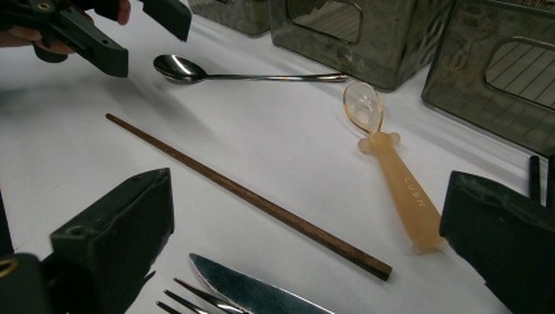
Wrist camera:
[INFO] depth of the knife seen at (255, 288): 0.134 meters
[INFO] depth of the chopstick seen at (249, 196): 0.174 meters
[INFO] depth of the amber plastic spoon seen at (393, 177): 0.161 meters
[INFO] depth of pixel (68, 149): 0.229 meters
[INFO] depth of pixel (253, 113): 0.232 meters
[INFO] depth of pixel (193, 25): 0.373 meters
